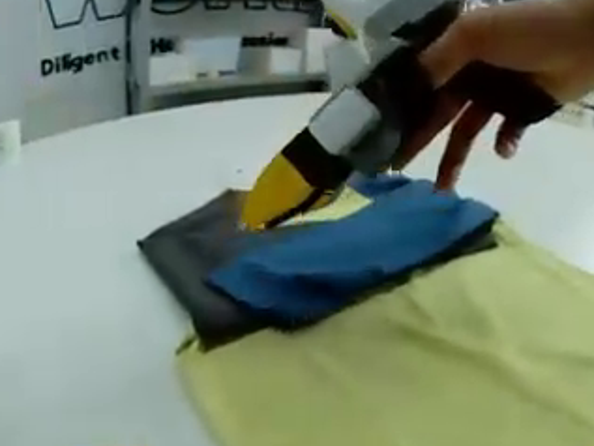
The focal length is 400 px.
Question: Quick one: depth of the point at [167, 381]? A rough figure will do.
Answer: 21cm

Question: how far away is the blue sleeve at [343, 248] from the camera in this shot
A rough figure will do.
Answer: 33cm

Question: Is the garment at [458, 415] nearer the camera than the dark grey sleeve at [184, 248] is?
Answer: Yes

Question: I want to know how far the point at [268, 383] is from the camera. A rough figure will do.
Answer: 21cm

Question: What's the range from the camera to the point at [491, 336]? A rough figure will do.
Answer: 24cm

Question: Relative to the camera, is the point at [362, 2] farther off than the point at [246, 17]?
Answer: No

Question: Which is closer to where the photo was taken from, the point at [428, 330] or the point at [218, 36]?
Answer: The point at [428, 330]

